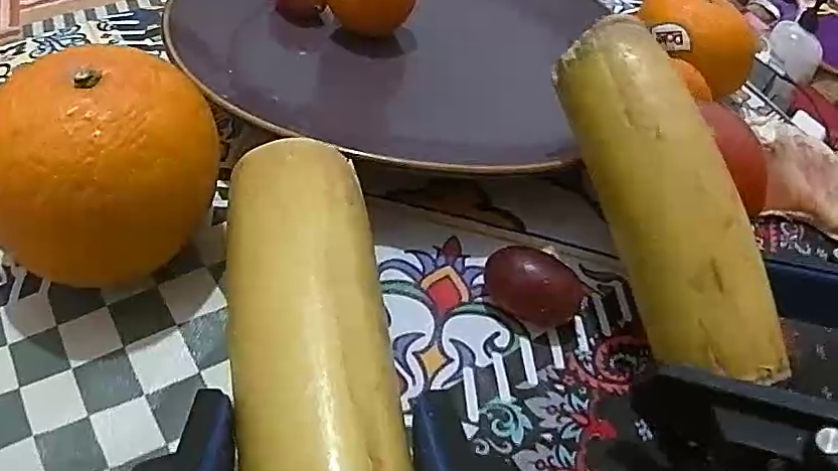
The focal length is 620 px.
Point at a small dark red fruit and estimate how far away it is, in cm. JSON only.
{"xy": [535, 287], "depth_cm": 15.6}
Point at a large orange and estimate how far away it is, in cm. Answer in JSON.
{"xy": [94, 164], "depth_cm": 12.9}
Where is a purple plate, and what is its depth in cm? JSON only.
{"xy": [457, 92], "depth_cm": 21.9}
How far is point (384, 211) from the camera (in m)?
0.188
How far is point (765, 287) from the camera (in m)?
0.125
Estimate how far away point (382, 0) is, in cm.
22.0
